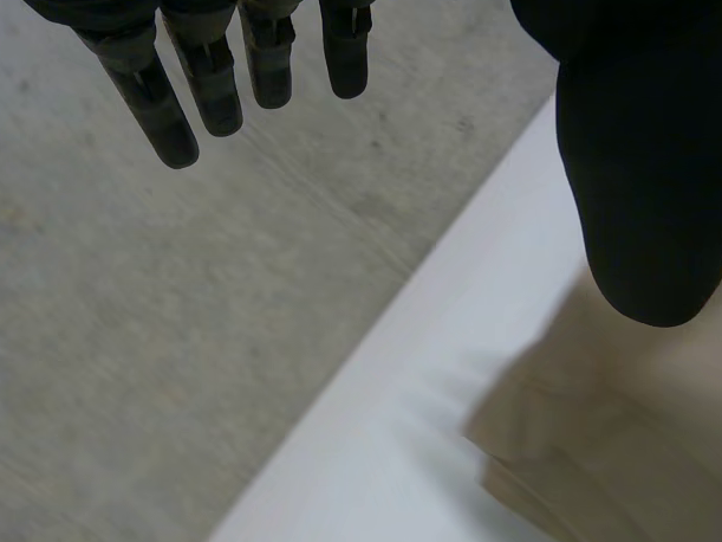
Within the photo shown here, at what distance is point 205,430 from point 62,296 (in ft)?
0.734

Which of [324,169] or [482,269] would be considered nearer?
[482,269]

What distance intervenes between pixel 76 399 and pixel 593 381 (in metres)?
0.532

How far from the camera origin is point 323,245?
0.598 meters

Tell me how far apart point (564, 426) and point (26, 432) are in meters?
0.555

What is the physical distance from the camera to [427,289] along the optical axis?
54.2cm

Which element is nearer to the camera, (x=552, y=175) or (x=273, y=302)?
(x=552, y=175)

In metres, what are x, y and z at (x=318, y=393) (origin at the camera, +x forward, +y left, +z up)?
(0.593, 0.054, -0.156)

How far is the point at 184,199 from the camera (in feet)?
1.816

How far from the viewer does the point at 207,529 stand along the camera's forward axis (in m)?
0.556

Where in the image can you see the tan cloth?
[620,432]

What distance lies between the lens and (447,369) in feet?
1.207

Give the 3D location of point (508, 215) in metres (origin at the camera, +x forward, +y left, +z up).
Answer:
(0.487, -0.155, 0.058)

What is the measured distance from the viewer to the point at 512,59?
0.675m

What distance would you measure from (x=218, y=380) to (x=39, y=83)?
0.392m

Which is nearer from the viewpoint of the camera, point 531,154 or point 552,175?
point 552,175

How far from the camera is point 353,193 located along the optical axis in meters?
0.609

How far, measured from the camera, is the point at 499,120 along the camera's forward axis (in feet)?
2.191
